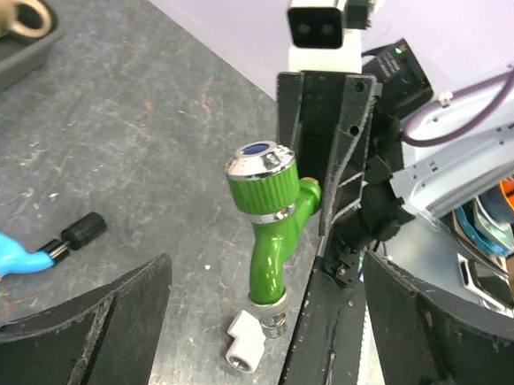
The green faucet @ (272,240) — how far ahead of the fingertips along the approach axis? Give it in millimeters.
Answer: ~29 millimeters
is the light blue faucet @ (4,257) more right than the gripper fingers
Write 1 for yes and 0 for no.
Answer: 0
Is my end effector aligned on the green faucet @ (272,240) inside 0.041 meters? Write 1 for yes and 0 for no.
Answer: 1
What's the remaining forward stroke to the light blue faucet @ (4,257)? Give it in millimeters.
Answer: ~91 millimeters
